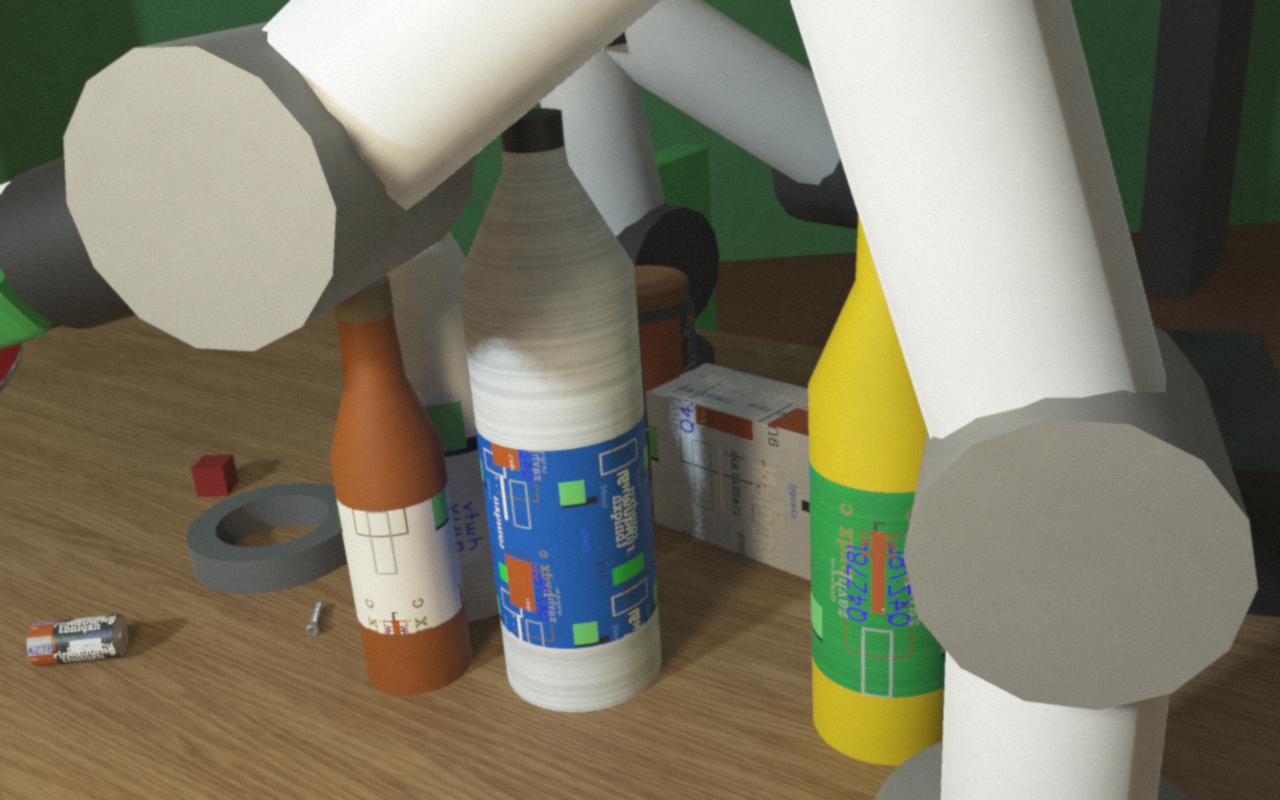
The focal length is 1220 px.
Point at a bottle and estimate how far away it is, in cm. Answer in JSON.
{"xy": [561, 431], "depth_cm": 59.6}
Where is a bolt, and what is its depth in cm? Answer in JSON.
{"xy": [314, 622], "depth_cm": 74.5}
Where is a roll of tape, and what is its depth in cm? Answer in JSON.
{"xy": [273, 560], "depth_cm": 79.0}
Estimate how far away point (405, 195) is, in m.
0.447
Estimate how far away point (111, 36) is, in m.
3.347
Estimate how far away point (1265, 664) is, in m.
0.657
